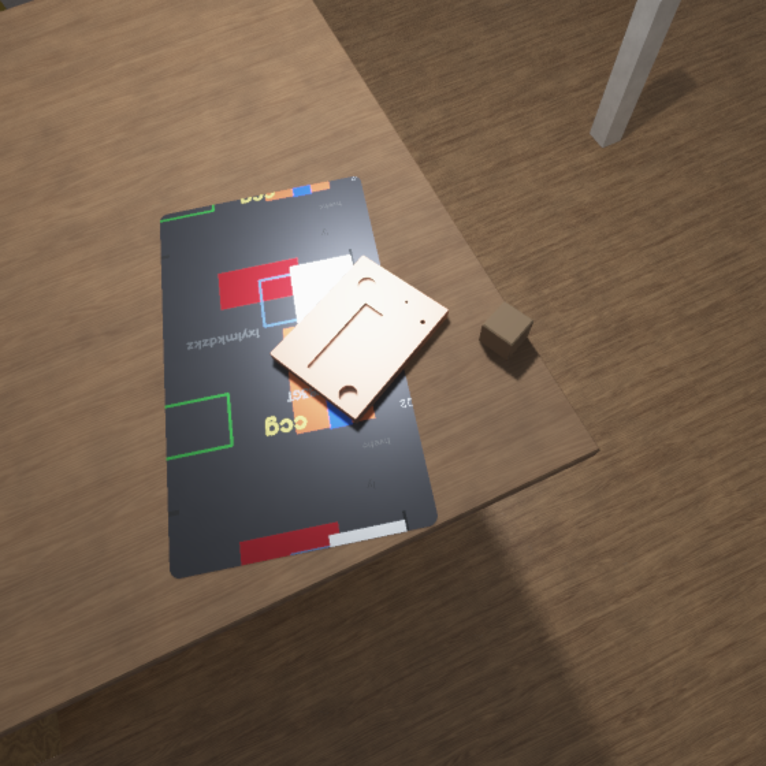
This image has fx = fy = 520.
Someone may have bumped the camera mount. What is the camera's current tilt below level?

67°

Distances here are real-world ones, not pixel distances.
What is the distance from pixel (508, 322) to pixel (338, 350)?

174 mm

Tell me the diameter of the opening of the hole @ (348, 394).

20 mm

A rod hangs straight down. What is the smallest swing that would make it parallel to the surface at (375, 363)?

90°

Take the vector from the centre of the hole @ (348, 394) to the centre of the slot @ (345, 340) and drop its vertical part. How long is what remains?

60 mm

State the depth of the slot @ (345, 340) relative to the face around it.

5 mm

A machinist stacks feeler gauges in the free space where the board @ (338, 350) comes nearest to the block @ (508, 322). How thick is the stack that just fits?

43 mm

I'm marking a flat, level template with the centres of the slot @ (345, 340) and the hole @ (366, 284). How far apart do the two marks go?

70 mm

